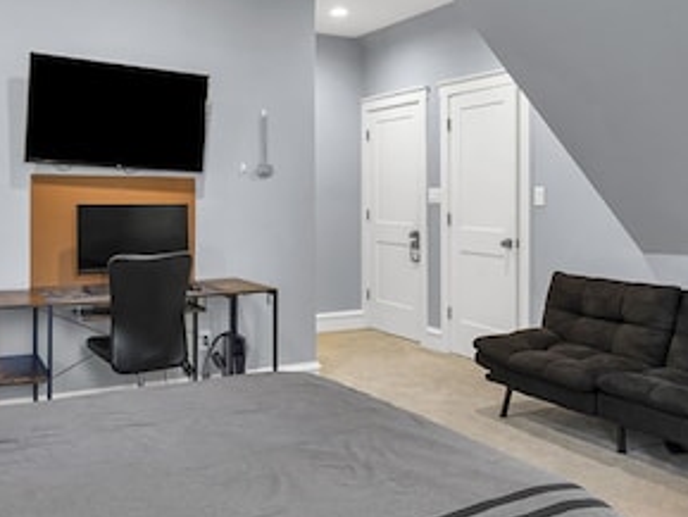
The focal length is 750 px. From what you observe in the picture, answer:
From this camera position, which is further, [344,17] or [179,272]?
[344,17]

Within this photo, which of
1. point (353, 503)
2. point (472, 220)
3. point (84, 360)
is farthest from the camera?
point (472, 220)

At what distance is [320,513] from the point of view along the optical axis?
142 cm

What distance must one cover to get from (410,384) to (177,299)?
1922 millimetres

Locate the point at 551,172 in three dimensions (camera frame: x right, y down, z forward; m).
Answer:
(1.37, -0.58, 5.02)

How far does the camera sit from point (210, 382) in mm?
2385

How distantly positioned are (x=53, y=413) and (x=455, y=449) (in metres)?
1.08

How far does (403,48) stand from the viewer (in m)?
6.44

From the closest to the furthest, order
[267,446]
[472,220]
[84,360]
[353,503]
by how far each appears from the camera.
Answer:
[353,503], [267,446], [84,360], [472,220]

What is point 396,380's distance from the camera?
5211 mm

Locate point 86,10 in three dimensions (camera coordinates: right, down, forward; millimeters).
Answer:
(-1504, -1449, 4230)

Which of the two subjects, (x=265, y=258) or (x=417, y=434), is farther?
(x=265, y=258)

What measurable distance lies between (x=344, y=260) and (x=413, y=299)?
85 centimetres

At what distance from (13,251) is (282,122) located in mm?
1834

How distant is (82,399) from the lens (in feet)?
7.19

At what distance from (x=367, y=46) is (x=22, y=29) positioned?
360 cm

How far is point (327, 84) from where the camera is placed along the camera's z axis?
22.4 ft

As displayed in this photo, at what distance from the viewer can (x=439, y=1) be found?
5.76 meters

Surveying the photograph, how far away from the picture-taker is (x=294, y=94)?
4.93 metres

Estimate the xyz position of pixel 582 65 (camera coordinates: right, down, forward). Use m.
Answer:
(1.12, -0.92, 3.53)

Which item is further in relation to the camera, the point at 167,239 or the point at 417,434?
the point at 167,239

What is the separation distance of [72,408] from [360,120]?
528 centimetres

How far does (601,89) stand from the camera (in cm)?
357
